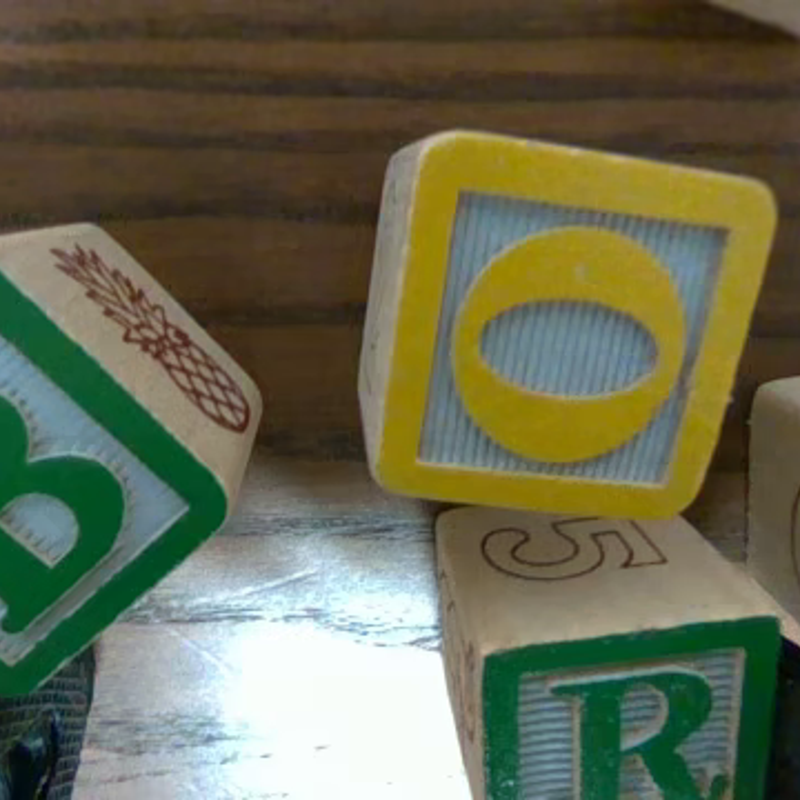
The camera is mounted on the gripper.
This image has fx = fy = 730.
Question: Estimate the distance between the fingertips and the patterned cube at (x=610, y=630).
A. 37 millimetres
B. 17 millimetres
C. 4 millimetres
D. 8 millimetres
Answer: A

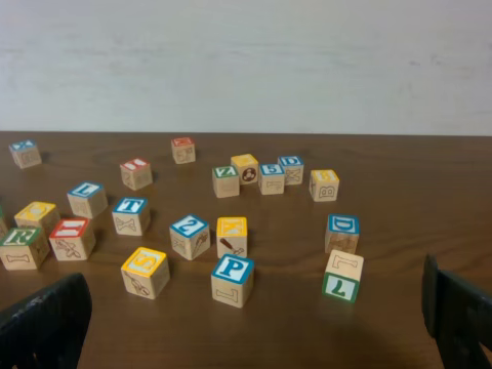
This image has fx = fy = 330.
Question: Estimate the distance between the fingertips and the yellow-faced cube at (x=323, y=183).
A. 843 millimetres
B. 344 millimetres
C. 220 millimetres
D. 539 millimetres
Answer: B

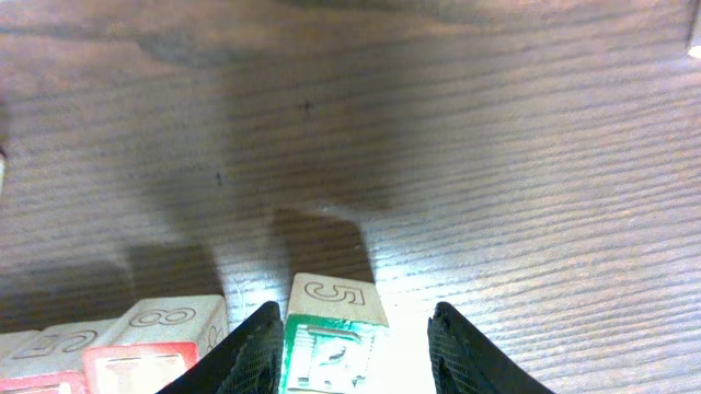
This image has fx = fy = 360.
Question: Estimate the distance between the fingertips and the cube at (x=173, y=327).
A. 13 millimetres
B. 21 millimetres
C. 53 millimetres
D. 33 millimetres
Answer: C

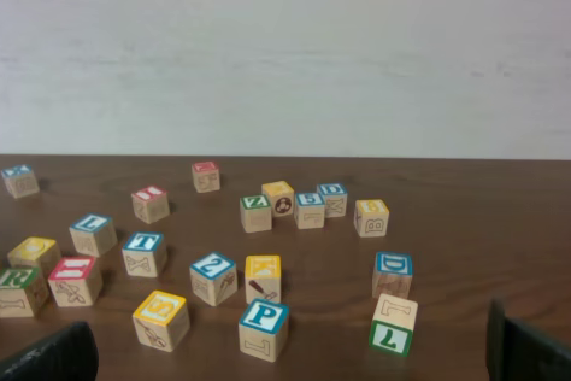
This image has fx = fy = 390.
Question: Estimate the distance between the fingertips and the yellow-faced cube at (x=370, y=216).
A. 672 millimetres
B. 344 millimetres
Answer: B

